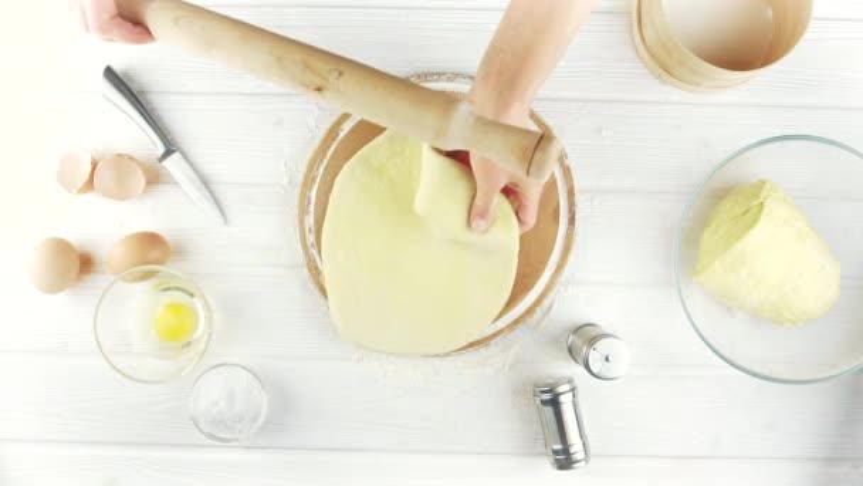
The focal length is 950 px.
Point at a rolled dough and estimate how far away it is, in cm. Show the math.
Pixel: (412, 250)
Edges: (378, 137), (446, 350)
Size in the image = sqrt((446 - 378)^2 + (350 - 137)^2) = 224 px
Actual size: about 19.4 cm
Depth = focal length * actual size / size in the image = 950 * 19.4 / 224 = 82.3 cm
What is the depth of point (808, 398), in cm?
92.8
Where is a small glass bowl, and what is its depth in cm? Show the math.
Pixel: (139, 328)
Edges: (139, 267), (158, 382)
Size in the image = sqrt((158 - 139)^2 + (382 - 267)^2) = 117 px
Actual size: about 11.2 cm
Depth = focal length * actual size / size in the image = 950 * 11.2 / 117 = 90.9 cm
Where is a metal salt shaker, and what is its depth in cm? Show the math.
Pixel: (562, 424)
Edges: (551, 380), (572, 468)
Size in the image = sqrt((572 - 551)^2 + (468 - 380)^2) = 90 px
Actual size: about 8.5 cm
Depth = focal length * actual size / size in the image = 950 * 8.5 / 90 = 89.7 cm
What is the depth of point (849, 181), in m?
0.899
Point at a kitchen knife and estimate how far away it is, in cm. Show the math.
Pixel: (161, 142)
Edges: (104, 71), (223, 223)
Size in the image = sqrt((223 - 104)^2 + (223 - 71)^2) = 193 px
Actual size: about 18.3 cm
Depth = focal length * actual size / size in the image = 950 * 18.3 / 193 = 90.1 cm
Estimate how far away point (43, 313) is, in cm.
92.5
